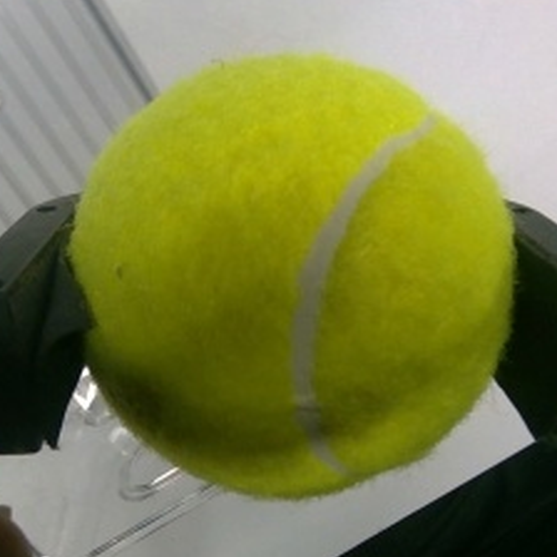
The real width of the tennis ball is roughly 7 centimetres.
